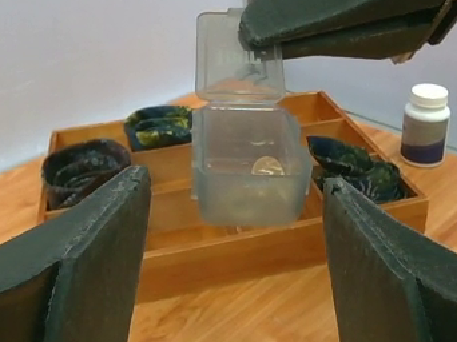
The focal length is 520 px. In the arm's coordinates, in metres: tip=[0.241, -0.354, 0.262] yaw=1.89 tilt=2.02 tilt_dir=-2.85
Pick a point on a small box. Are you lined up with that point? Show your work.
Small box: at (250, 159)
Spot straight below the gripper: (236, 183)
Error right in the picture ≈ 0.005 m
Error up in the picture ≈ -0.008 m (measured in the arm's xy plane; from this camera angle, the point appears above the landing spot)
Picture right, in the arm's axes = (cos(yaw), sin(yaw)) = (cos(1.89), sin(1.89)) = (-0.314, 0.949)
Picture up, in the arm's axes = (-sin(yaw), cos(yaw)) = (-0.949, -0.314)
Move = error right × picture right + error up × picture up = 0.005 × (-0.314, 0.949) + (-0.008) × (-0.949, -0.314) = (0.006, 0.007) m
Goal = tip + move = (0.241, -0.354) + (0.006, 0.007) = (0.247, -0.347) m
Distance to move = √(0.006² + 0.007²) = 0.009 m
Lined up (within 0.02 m)? 0.009 < 0.02, so yes
